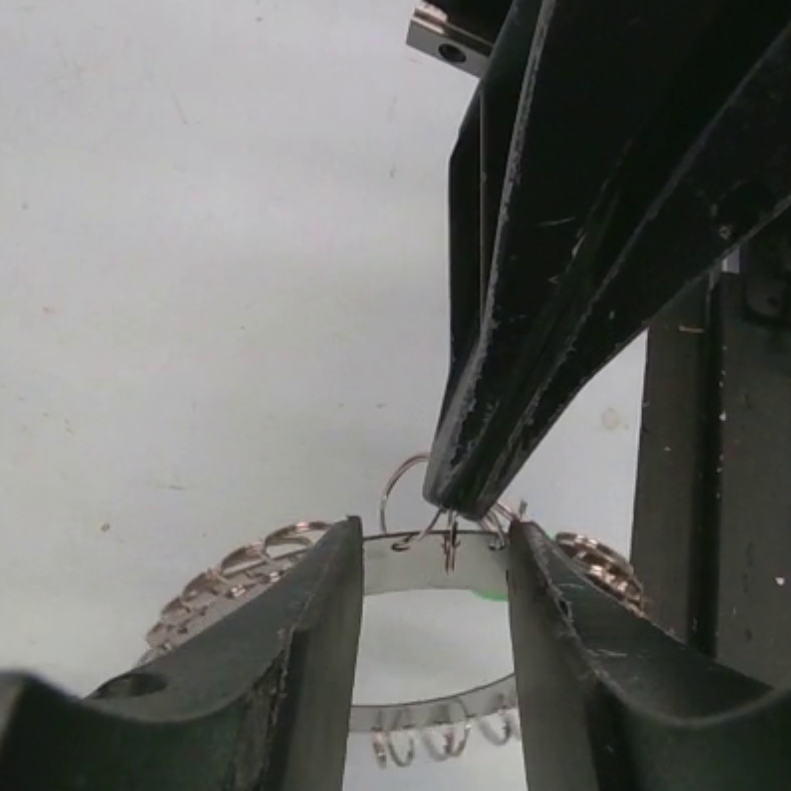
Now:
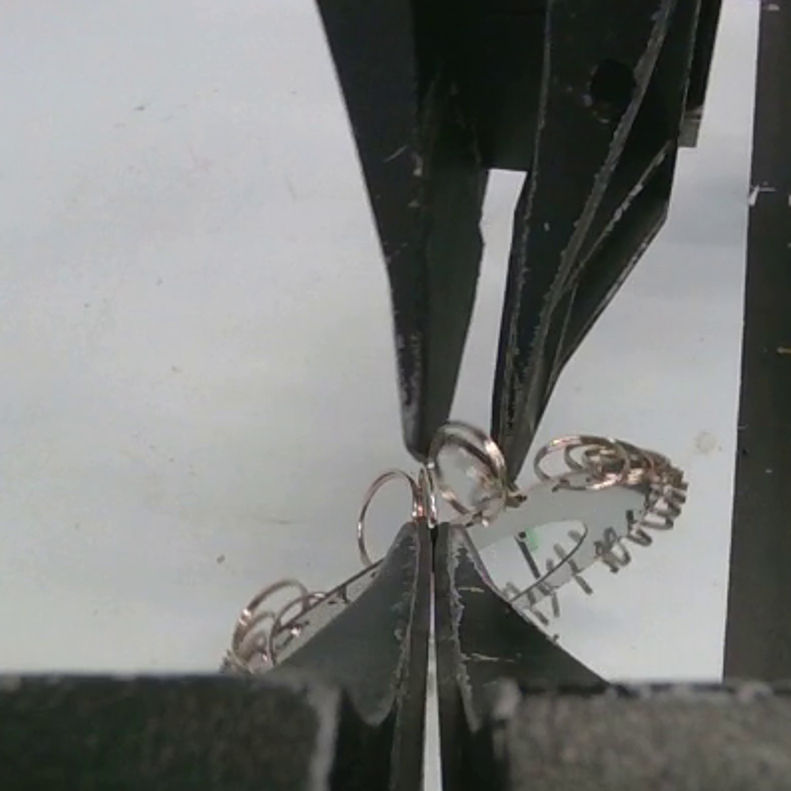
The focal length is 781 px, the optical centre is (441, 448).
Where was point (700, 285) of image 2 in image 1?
hidden
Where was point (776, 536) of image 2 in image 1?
[673, 515]
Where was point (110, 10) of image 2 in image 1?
out of view
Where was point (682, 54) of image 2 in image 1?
moved
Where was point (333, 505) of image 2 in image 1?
[232, 471]
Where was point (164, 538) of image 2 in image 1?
[39, 503]
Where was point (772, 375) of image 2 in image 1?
[673, 354]
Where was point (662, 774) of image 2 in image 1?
on the gripper
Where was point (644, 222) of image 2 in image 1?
moved
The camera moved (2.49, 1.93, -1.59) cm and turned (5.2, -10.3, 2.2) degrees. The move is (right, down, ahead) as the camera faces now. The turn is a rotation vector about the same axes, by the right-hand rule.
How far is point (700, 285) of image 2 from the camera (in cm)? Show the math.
Same point in image 1: hidden, so can't triangulate
Estimated depth ≈ 46.7 cm
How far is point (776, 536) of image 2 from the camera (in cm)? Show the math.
Same point in image 1: (673, 515)
Lens distortion: small
Without the rotation = (673, 515) rotated by (-5.2, 10.3, -2.2) degrees = (844, 583)
Parallax in x = 844 - 776 = 68 px
Pixels from centre = 844 - 441 = 403 px
Depth = (focal length × move right - pixels from centre × move ahead) / parallax = (781 × 2.49 - 403 × (-1.59)) / 68 = (1944.69 - (-640.77)) / 68 = 2585.46 / 68 = 38.0 cm
